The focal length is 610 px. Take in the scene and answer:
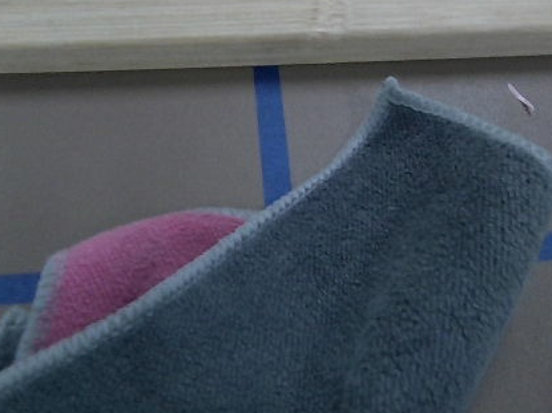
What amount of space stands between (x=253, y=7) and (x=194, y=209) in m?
0.081

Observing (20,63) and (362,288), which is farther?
(20,63)

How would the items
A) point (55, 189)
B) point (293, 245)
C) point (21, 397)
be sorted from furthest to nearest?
point (55, 189) > point (293, 245) > point (21, 397)

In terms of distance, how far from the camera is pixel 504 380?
0.185m

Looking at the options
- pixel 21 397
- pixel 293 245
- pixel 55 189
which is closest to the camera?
pixel 21 397

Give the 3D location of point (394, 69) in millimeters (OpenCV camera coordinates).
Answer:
(46, -53, 235)

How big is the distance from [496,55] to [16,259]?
18.9 cm

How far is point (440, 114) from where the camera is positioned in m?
0.204

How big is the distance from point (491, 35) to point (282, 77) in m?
0.081

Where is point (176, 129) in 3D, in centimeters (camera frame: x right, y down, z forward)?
(-3.7, -2.8, 22.7)

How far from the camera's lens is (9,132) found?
229 millimetres

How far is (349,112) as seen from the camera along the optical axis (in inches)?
8.95

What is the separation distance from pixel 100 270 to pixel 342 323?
72 mm

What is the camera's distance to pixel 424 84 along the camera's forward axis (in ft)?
0.760

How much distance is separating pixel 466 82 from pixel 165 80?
116 mm

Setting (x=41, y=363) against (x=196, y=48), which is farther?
(x=196, y=48)

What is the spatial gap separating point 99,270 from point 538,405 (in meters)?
0.135

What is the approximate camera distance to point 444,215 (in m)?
0.186

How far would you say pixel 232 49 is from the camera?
23.0cm

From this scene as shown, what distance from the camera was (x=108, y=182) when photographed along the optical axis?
219 mm

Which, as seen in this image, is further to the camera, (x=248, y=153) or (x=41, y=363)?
(x=248, y=153)

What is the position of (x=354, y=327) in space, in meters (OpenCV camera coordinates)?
(0.023, 0.035, 0.179)

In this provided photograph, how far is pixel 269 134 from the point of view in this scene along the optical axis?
22.5 cm
